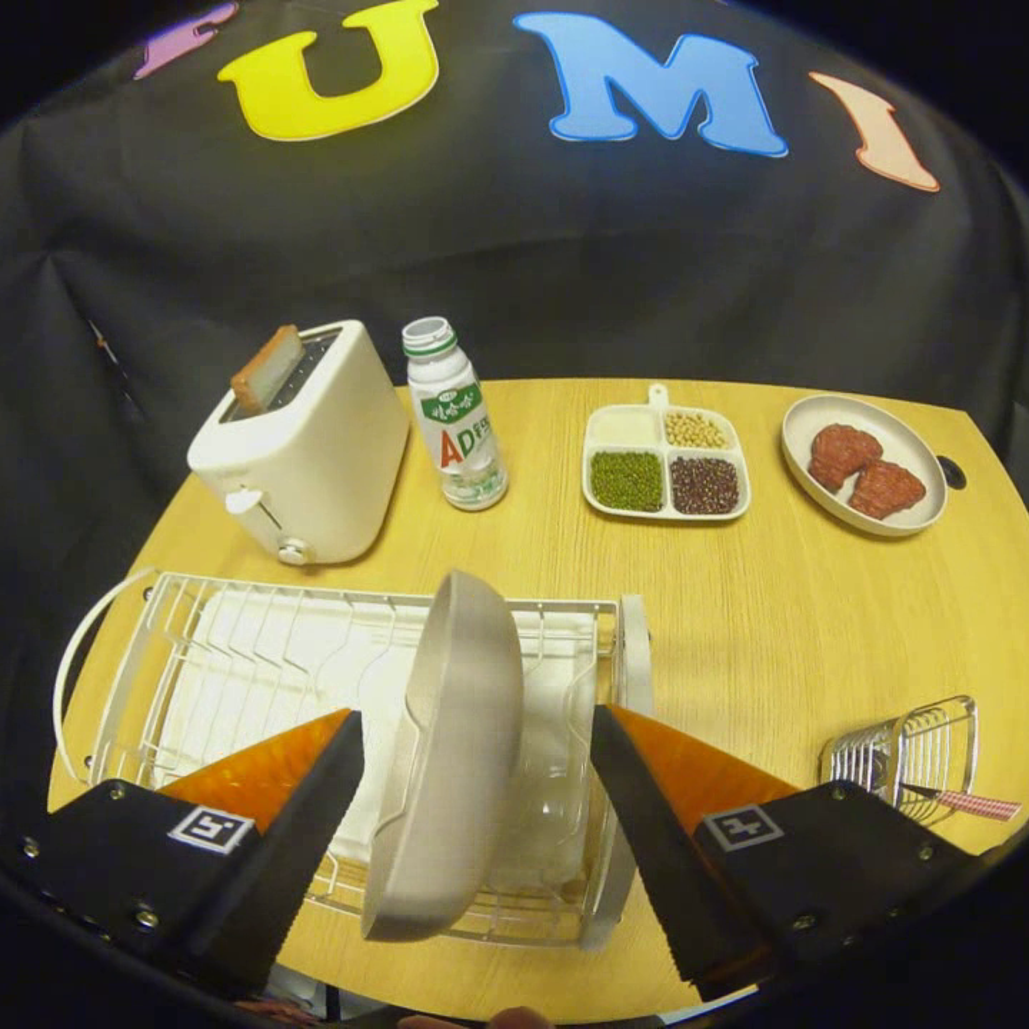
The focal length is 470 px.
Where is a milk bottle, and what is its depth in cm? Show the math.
Position in the image: (453, 415)
Edges: (418, 425), (484, 403)
Apparent span = sqrt((484 - 418)^2 + (425 - 403)^2) = 70 px
Real span: about 5.4 cm
Depth = focal length * real span / apparent span = 470 * 5.4 / 70 = 36.3 cm
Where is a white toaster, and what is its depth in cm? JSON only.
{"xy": [303, 443], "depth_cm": 31.3}
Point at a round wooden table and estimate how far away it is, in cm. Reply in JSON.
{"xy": [818, 615], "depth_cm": 29.6}
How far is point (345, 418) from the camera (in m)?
0.36
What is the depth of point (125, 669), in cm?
27.9
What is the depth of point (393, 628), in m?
0.35
